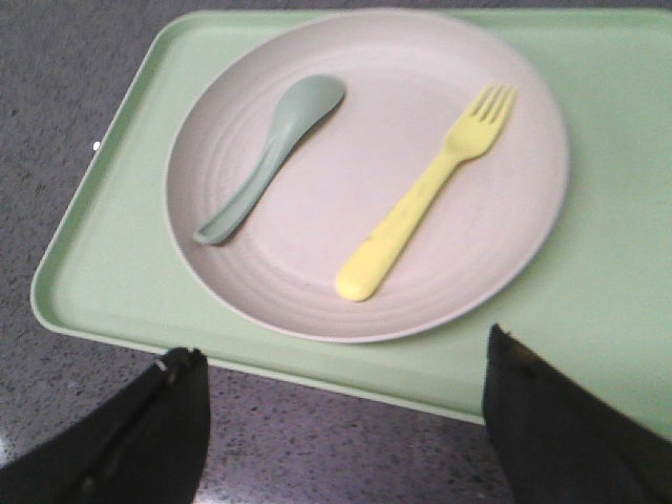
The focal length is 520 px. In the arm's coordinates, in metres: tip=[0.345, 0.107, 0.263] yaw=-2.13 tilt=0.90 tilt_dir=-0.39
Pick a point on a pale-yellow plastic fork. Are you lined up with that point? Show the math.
Pale-yellow plastic fork: pixel (473, 135)
Going straight down, the gripper lands at: (417, 463)
Error right in the picture ≈ 0.052 m
Error up in the picture ≈ 0.174 m
Picture right, in the arm's axes = (cos(yaw), sin(yaw)) = (cos(-2.13), sin(-2.13)) = (-0.531, -0.848)
Picture up, in the arm's axes = (-sin(yaw), cos(yaw)) = (0.848, -0.531)
Move = error right × picture right + error up × picture up = 0.052 × (-0.531, -0.848) + 0.174 × (0.848, -0.531) = (0.120, -0.136) m
New position = tip + move = (0.345, 0.107) + (0.120, -0.136) = (0.465, -0.029) m
Distance to move = √(0.120² + (-0.136)²) = 0.181 m
Lined up (within 0.02 m)? 0.181 ≥ 0.02, so no
